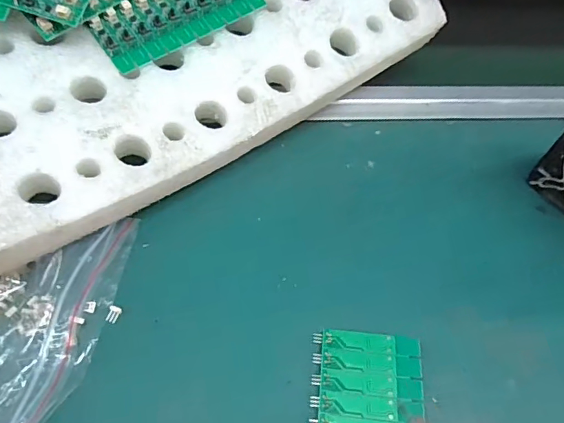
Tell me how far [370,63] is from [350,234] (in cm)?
15.1

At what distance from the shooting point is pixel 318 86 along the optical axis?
0.40 meters

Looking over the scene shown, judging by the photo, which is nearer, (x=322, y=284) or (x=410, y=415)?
(x=410, y=415)

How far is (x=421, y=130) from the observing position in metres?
0.43

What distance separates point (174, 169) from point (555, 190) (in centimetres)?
31.2

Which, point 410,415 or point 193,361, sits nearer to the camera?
point 410,415

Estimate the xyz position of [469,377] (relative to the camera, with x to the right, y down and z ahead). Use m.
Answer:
(0.124, 0.112, 0.302)

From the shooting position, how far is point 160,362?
30.6 centimetres

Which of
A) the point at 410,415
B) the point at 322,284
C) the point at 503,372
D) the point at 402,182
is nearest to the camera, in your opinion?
the point at 410,415

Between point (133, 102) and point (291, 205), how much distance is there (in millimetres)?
148

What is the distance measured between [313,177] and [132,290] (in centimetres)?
17.8

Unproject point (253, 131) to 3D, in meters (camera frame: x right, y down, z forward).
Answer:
(-0.023, -0.062, 0.363)

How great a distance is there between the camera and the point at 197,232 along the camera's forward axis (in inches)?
13.87

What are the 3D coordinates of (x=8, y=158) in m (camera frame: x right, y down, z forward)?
(-0.182, -0.035, 0.294)

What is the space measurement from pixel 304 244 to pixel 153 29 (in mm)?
211

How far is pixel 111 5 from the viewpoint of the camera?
369 mm

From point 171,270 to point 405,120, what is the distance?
262 millimetres

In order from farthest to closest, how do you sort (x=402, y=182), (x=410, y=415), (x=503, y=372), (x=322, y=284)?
(x=402, y=182) > (x=322, y=284) > (x=503, y=372) > (x=410, y=415)

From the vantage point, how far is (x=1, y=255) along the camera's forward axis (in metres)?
0.26

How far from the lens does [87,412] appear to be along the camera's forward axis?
0.872 feet

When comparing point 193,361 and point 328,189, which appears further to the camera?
point 328,189

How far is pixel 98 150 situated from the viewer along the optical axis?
31.8cm

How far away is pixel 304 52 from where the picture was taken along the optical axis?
15.75 inches
